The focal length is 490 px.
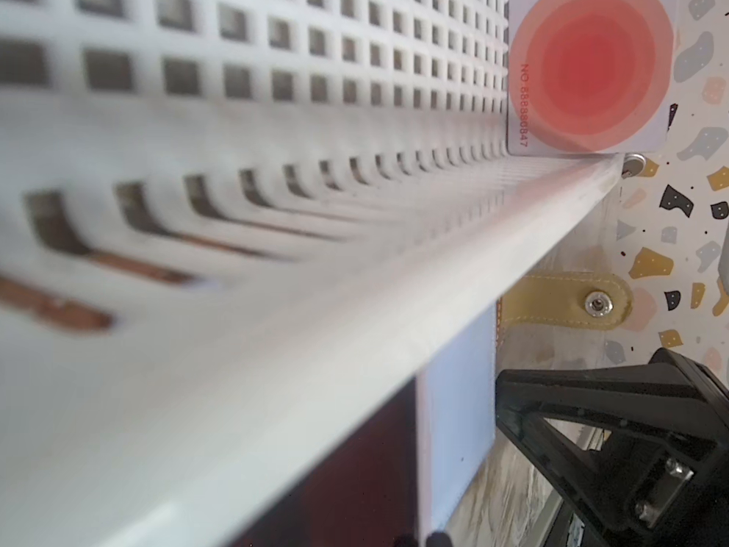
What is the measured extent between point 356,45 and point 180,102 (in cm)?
4.5

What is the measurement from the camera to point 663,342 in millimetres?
633

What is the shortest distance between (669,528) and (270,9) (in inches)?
8.02

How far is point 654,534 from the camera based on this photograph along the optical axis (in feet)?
0.570

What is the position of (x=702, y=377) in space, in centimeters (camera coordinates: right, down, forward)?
(14.5, 4.2, 19.5)

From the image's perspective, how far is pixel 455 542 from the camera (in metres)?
0.184

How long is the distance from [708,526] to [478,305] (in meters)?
0.173

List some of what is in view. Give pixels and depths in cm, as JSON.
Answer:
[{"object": "white slotted basket", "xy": [104, 51], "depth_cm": 6.1}]

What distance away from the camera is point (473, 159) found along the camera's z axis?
16.1 cm

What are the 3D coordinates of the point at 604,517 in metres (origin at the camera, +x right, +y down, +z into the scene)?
(0.094, 0.089, 0.182)

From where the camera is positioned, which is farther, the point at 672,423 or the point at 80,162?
the point at 672,423

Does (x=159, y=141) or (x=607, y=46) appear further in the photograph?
(x=607, y=46)

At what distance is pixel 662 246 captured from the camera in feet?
2.059

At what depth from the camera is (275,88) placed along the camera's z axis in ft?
0.279

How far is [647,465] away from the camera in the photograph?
0.582ft

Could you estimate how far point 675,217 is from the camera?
0.619 meters

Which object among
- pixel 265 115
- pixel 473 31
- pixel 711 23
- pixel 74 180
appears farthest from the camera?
pixel 711 23

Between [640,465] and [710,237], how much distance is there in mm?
555
